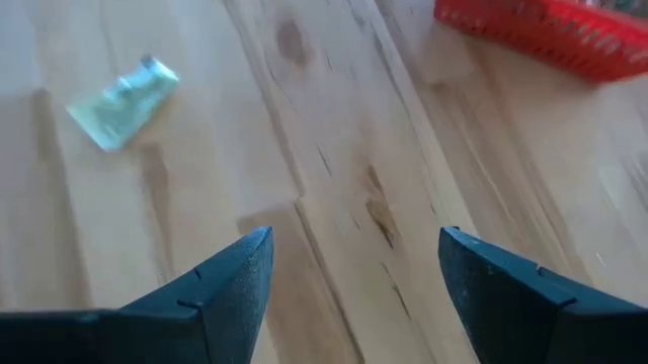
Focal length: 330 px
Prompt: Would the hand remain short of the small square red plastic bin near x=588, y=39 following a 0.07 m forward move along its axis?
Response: yes

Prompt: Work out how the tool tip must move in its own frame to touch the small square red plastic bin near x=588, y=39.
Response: You'd move 13.3 cm to the right, 6.7 cm up and 10.3 cm forward.

